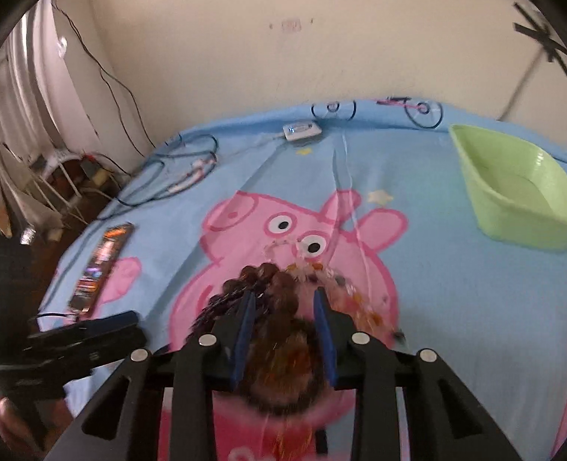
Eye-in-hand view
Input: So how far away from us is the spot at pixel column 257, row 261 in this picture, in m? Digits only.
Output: 0.197
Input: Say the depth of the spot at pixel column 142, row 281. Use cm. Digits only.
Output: 21.7
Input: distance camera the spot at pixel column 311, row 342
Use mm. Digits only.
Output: 124
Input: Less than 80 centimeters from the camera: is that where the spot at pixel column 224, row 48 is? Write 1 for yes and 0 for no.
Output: 1
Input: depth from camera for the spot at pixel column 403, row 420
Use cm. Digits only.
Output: 7.9
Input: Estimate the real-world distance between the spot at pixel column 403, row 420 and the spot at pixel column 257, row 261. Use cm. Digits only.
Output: 16.6
